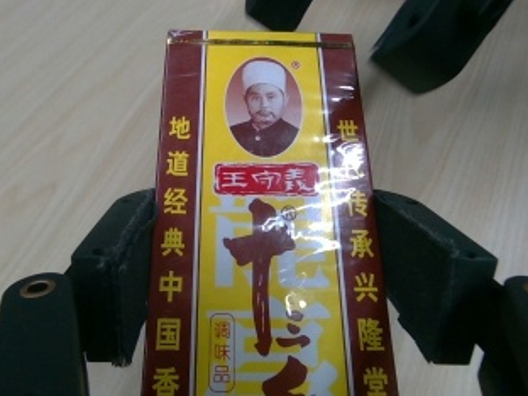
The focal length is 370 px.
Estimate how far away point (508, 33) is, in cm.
21.5
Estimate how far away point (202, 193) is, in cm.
8.5
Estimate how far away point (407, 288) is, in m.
0.078
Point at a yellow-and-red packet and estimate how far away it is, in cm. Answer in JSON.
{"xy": [268, 322], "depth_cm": 7.7}
